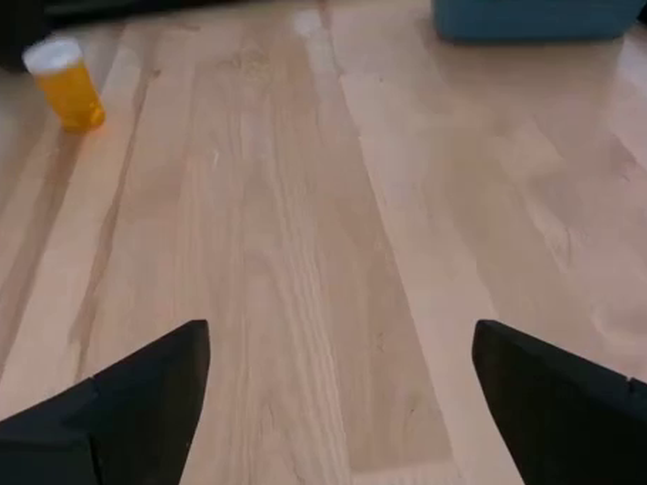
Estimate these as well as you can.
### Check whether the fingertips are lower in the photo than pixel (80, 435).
No.

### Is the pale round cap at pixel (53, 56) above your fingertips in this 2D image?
Yes.

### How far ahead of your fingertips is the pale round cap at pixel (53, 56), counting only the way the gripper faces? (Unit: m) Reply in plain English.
Something like 0.309 m.

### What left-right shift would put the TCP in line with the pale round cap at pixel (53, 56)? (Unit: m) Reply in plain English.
Estimate: 0.210 m left.

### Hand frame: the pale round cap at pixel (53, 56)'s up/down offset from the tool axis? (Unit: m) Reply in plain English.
Just 0.079 m up.

